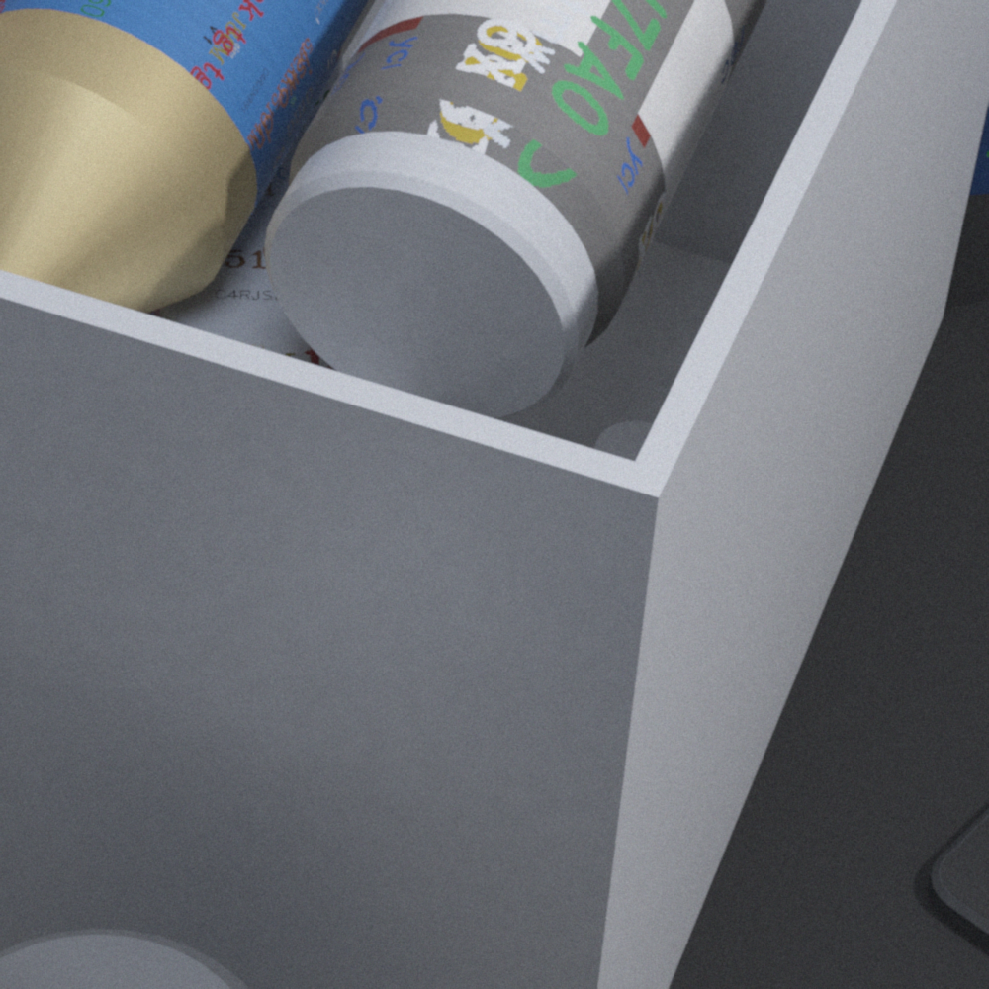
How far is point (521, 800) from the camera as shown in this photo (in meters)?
0.507

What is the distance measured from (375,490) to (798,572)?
20.4 centimetres

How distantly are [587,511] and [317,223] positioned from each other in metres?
0.113

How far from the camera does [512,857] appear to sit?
519 mm

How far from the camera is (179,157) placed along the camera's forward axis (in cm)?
56.1

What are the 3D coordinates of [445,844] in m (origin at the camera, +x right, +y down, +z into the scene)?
(-0.009, 0.062, 0.524)

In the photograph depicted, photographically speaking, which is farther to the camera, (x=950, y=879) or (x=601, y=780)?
(x=950, y=879)

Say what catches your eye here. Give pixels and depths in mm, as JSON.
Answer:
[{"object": "jar", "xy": [493, 186], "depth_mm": 526}]

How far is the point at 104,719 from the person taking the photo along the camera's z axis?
1.758 ft

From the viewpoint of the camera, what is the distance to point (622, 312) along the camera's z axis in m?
0.790

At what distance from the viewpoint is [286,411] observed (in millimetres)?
460

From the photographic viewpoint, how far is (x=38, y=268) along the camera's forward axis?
55.6cm

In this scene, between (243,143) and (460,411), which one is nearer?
(460,411)

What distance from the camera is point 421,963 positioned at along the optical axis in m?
0.553

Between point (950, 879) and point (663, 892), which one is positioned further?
point (950, 879)

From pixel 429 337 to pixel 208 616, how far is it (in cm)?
7.9

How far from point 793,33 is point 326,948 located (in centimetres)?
29.5

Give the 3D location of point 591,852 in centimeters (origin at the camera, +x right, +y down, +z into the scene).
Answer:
(1.7, 6.2, 50.9)
